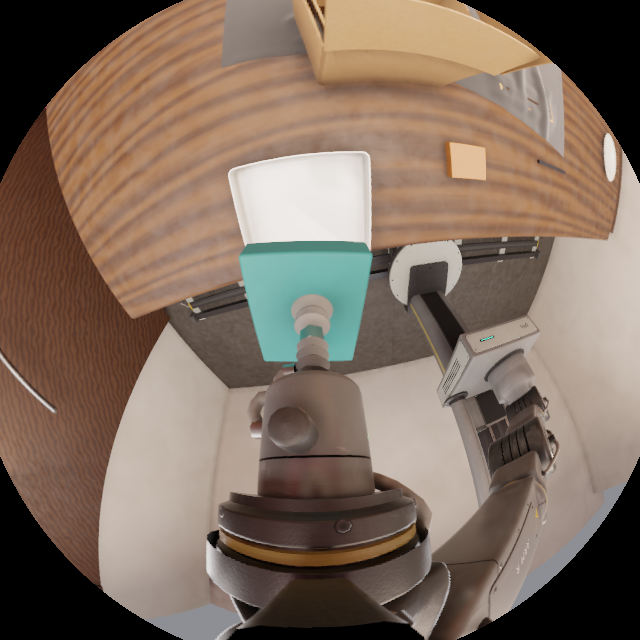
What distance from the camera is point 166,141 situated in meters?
0.20

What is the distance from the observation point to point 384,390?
1749 millimetres

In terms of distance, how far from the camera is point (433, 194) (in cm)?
30.5

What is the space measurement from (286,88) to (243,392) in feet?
7.65

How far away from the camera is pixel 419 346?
174.6 centimetres

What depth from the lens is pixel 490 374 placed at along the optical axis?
1.493ft

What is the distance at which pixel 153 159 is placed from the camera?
219 millimetres

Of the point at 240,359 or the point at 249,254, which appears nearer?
the point at 249,254

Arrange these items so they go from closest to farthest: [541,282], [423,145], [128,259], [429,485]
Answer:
1. [423,145]
2. [128,259]
3. [429,485]
4. [541,282]

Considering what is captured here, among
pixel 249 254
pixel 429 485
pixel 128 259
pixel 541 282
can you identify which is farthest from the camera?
pixel 541 282

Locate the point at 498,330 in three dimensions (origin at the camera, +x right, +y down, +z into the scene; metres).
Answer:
(0.482, 0.028, 0.422)

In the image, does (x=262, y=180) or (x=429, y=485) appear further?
(x=429, y=485)

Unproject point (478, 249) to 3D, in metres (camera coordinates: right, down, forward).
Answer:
(1.065, -0.474, 1.071)

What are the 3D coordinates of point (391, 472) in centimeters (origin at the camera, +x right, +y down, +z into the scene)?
(53.5, 114.0, 121.4)

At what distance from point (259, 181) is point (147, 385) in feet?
5.03

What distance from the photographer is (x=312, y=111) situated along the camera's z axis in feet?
0.69

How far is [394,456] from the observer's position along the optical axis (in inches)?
51.25

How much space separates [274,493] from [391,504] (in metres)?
0.03

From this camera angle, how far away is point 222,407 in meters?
1.91

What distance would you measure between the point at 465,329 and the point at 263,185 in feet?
3.08

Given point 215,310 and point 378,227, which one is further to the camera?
point 215,310

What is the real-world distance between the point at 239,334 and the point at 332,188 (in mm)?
1444

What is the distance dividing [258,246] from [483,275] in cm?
173.7
